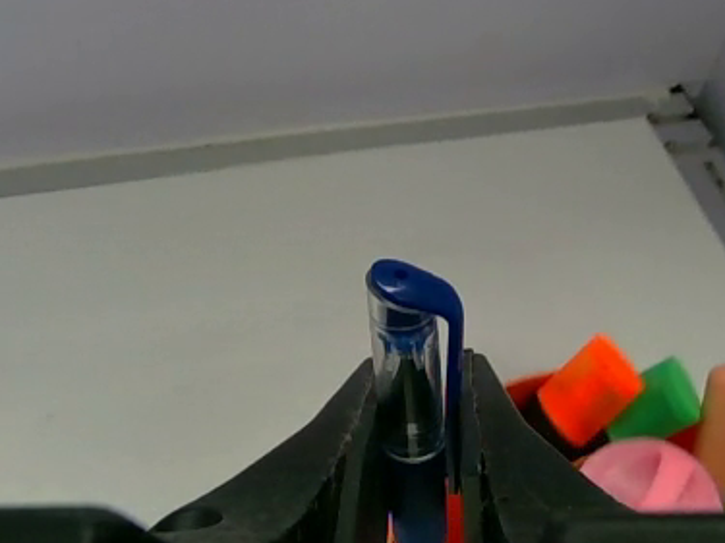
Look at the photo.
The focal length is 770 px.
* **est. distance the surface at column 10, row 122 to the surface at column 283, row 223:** 0.164 m.
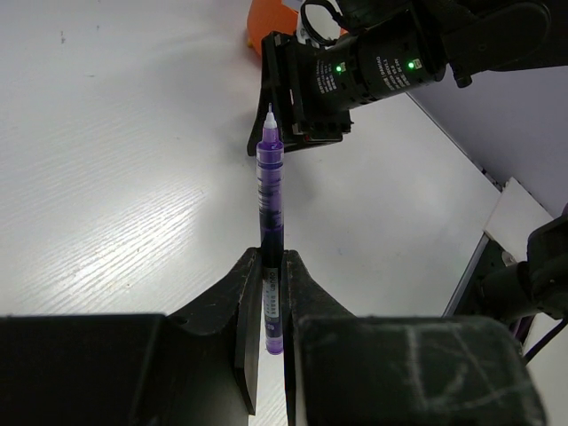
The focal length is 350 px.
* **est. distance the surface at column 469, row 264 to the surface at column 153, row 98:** 0.454 m.
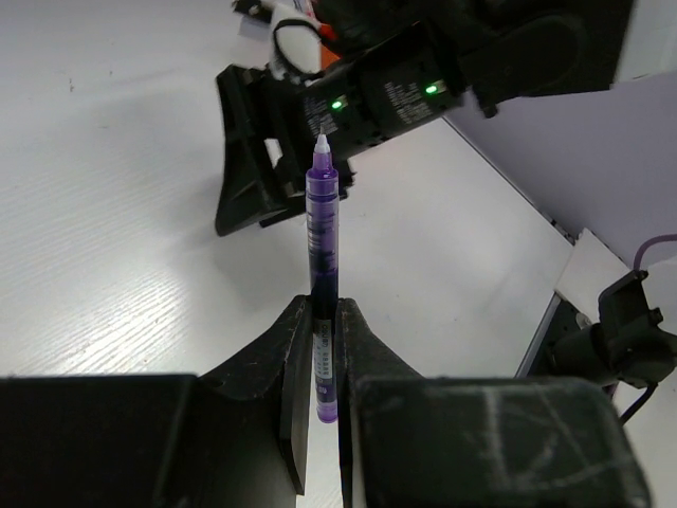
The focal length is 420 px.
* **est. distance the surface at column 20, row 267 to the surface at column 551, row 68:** 0.355 m.
